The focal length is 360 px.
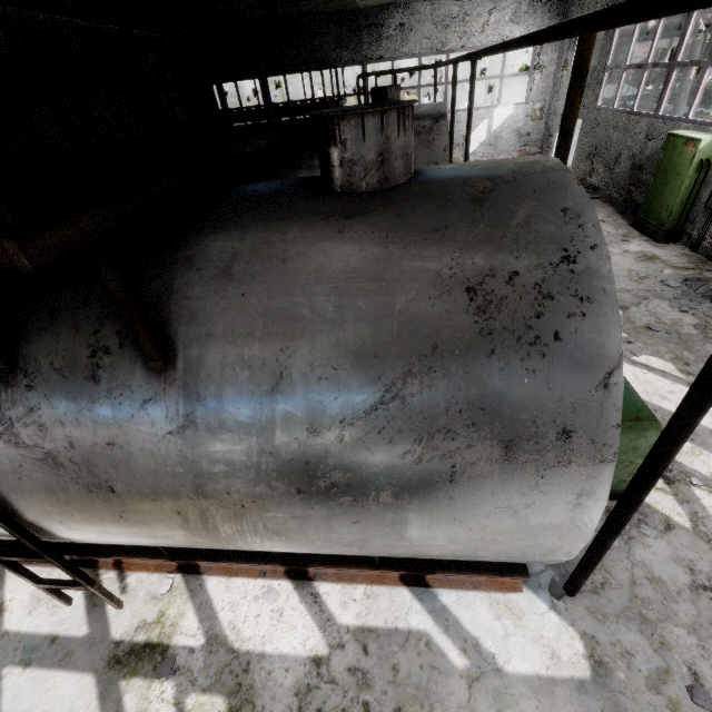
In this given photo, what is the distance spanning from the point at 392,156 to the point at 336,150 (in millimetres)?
375

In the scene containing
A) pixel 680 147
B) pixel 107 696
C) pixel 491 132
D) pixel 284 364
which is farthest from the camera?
pixel 491 132

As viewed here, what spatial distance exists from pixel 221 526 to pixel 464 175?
3.05 m

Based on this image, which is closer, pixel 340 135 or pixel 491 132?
pixel 340 135

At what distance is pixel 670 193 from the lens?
9.32 m

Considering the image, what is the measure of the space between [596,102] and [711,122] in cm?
632

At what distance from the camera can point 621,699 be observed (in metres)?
3.00

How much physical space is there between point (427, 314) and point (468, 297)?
25 cm

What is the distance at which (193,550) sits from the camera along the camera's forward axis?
3.98 meters

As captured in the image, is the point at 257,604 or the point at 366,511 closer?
the point at 366,511

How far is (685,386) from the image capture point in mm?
5637

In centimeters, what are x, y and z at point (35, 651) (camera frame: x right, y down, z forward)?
(-333, 306, 369)

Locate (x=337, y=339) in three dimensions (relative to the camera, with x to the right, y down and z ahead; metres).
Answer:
(-0.11, -0.09, 2.06)

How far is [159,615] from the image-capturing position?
3.84 m

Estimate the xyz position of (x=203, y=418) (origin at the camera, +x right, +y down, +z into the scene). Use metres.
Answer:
(-0.94, 0.39, 2.20)

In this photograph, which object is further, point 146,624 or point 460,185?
point 146,624

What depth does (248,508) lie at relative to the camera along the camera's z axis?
7.91 feet

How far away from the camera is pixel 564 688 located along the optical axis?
3086mm

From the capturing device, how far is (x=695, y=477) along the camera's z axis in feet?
14.5

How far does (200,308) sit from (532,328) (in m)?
1.95

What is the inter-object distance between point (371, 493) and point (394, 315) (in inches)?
43.6

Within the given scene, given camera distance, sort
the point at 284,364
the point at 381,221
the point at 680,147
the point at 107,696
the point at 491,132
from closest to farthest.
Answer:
the point at 284,364 → the point at 381,221 → the point at 107,696 → the point at 680,147 → the point at 491,132

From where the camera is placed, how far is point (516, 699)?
3062mm
